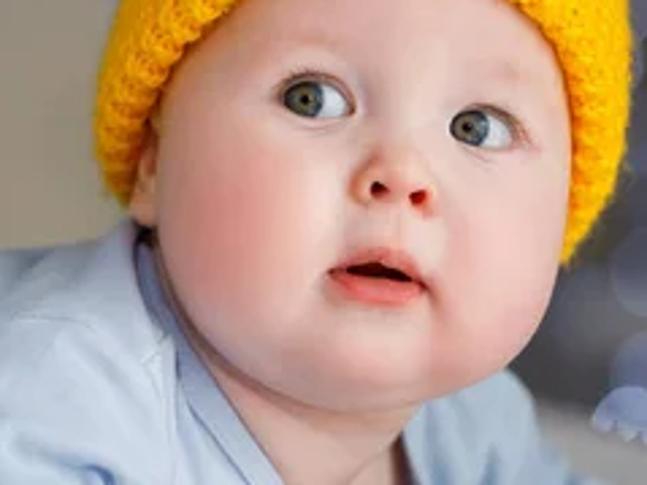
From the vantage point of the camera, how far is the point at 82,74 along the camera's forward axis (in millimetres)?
2976

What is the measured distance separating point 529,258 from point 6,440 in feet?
0.90

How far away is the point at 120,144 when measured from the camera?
3.46 feet

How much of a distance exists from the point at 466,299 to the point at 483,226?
0.12 feet

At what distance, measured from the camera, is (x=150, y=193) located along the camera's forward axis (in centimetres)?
103

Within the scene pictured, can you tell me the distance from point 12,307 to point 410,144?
0.66 ft

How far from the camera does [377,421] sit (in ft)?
3.29

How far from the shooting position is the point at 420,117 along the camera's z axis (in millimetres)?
917

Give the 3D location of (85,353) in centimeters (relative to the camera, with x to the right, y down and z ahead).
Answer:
(-11, 5, 91)

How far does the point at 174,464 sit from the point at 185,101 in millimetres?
177

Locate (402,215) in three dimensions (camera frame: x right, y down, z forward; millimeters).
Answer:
(35, -12, 890)

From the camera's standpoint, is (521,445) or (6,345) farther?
(521,445)

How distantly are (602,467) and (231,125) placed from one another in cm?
78

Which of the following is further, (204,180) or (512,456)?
(512,456)

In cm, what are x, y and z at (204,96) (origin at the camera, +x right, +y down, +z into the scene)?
(-6, -7, 95)

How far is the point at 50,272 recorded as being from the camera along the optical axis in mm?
993

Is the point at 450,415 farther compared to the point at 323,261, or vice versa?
the point at 450,415

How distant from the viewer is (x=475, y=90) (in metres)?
0.94

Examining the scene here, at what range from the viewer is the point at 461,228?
0.92m

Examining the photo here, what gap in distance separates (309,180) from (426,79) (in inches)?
3.1

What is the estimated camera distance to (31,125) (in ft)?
9.68
